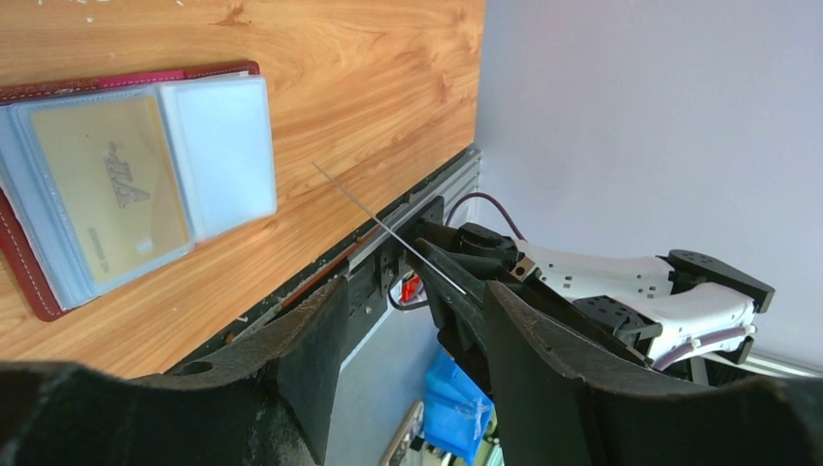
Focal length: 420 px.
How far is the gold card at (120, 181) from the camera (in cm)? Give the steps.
Real size ≈ 8.4 cm
Edges: (90, 103), (151, 259)
Apparent size = sqrt((151 - 90)^2 + (259 - 103)^2) = 168 px
Depth = focal length * real size / apparent size = 420 * 8.4 / 168 = 21.0 cm
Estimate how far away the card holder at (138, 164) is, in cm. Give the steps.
Real size ≈ 9.5 cm
Edges: (119, 90), (150, 270)
Apparent size = sqrt((150 - 119)^2 + (270 - 90)^2) = 183 px
Depth = focal length * real size / apparent size = 420 * 9.5 / 183 = 21.8 cm
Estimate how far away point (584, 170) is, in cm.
73.6
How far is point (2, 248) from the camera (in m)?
0.176
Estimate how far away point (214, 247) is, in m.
0.283
